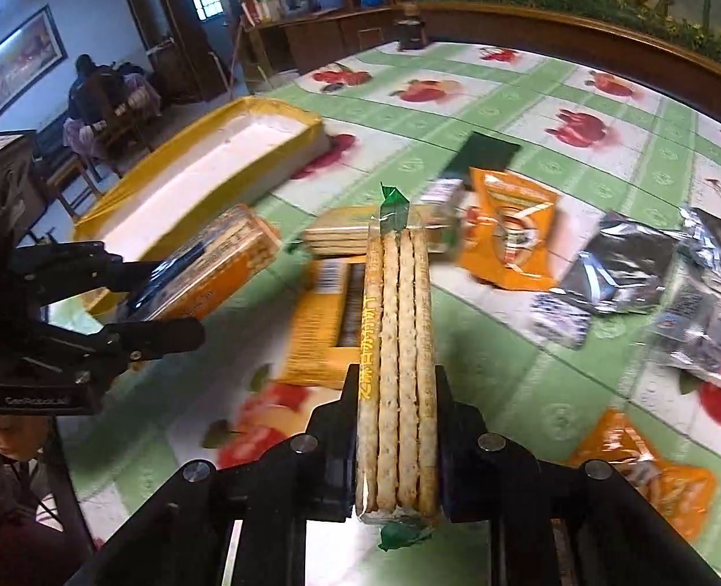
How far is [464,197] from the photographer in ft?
0.844

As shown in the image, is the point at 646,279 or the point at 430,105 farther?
the point at 430,105

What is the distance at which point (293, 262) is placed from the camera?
25.9cm

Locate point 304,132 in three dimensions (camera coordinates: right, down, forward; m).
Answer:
(-0.055, -0.152, 0.313)

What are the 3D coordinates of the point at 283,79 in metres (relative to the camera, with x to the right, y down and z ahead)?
(-0.489, -1.266, 1.828)

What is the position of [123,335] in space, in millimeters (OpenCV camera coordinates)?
(-111, 20, 139)

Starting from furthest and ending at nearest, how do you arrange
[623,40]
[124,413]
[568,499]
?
[623,40] → [124,413] → [568,499]

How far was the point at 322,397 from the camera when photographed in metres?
0.190

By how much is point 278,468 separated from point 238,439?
5.21 inches

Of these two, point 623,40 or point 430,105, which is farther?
point 623,40

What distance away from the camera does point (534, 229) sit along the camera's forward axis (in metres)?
0.201

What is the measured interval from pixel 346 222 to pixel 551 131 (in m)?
0.248

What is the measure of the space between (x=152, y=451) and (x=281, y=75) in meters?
2.245

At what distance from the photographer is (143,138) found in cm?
273.8

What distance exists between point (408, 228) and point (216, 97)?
13.361ft

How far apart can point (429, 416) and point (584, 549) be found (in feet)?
0.168

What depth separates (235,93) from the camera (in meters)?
2.160

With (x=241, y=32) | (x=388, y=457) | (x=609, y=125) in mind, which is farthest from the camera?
(x=241, y=32)

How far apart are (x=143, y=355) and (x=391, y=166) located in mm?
254

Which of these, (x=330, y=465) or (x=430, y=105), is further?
(x=430, y=105)

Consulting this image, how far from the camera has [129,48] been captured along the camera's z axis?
3119 millimetres

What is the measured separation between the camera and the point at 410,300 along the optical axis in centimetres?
11.1

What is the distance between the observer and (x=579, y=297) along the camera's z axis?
0.591 feet
